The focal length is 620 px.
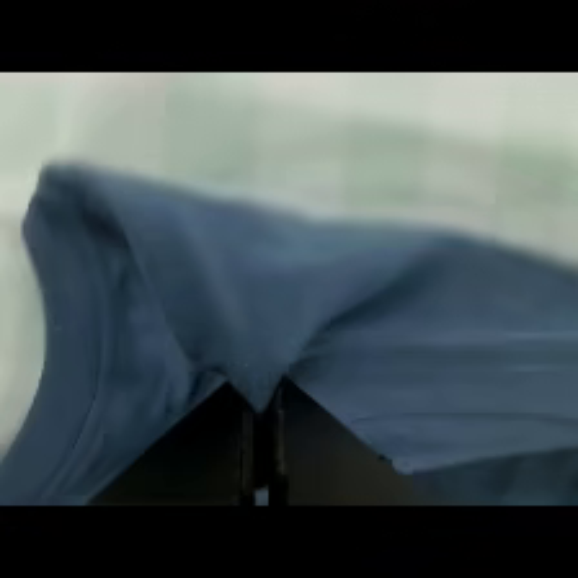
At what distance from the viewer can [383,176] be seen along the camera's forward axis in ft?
0.916

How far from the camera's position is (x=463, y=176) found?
290mm

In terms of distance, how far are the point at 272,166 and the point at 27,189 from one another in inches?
3.91

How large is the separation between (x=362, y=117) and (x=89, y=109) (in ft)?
0.380

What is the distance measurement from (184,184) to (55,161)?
5.1cm

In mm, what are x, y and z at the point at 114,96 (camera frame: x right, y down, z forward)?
(-61, -80, 244)

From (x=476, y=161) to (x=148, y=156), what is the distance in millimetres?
151

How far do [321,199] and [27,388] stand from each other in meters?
0.147

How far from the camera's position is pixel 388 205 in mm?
282

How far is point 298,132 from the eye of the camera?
0.266 meters

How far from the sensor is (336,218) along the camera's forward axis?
276mm

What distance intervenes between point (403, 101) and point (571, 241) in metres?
0.115

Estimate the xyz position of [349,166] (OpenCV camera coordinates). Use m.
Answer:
(0.035, -0.059, 0.274)

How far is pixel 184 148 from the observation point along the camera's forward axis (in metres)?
0.254

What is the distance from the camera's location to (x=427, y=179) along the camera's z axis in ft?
0.935

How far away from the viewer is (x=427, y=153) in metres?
0.283

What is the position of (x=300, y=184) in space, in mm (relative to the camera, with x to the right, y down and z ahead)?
(14, -50, 269)

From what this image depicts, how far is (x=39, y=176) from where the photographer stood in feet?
0.780
